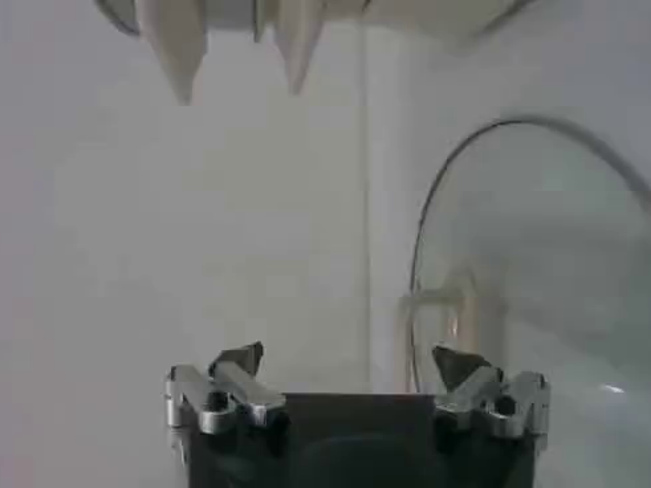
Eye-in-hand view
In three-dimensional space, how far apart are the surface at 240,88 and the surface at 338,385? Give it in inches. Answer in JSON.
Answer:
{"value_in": 16.1}
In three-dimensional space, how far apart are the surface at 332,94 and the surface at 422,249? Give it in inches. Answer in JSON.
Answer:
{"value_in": 10.5}
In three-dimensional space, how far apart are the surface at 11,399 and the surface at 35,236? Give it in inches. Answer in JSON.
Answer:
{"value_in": 8.2}
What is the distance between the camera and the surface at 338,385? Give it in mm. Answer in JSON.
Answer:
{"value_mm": 598}
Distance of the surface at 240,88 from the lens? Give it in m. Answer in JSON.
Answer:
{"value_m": 0.543}
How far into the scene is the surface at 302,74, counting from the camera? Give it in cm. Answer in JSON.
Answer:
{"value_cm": 22.4}
